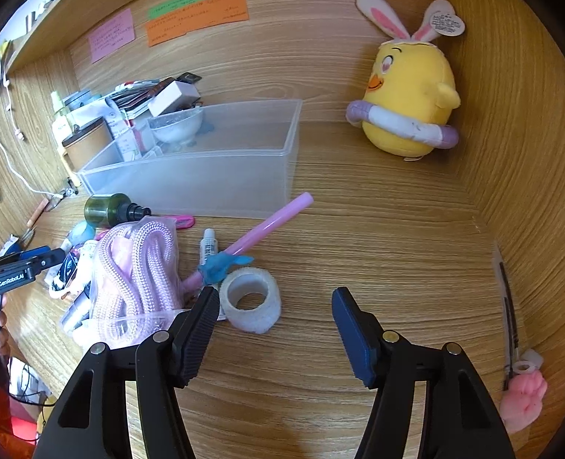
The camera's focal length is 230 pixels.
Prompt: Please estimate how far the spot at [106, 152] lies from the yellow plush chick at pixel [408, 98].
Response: 38.5 centimeters

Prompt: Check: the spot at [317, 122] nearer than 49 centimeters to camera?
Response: Yep

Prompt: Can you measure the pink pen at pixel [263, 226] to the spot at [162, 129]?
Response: 29.7 centimeters

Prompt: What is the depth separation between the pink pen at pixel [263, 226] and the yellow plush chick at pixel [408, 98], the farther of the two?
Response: 4.4 centimeters

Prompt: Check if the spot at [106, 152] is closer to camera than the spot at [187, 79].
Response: Yep

